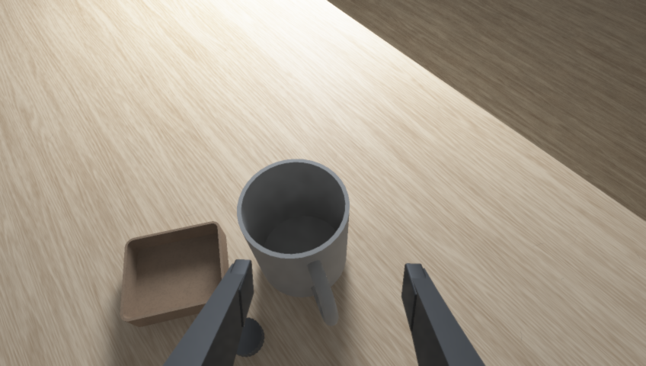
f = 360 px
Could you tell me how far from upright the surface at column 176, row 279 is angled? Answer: approximately 90 deg
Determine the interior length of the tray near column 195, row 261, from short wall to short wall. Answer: approximately 7.8 centimetres
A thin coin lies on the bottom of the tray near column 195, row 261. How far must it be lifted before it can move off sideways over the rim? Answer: approximately 2.0 centimetres
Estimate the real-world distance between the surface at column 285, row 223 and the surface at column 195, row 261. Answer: approximately 8.7 centimetres
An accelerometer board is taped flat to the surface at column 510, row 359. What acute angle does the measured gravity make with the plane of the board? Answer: approximately 90 deg
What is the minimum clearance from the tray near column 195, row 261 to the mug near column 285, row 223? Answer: approximately 2.8 centimetres
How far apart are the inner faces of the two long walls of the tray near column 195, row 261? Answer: approximately 6.7 centimetres
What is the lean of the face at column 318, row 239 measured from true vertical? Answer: approximately 90 deg
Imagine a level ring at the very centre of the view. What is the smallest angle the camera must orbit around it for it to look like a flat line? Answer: approximately 58 deg
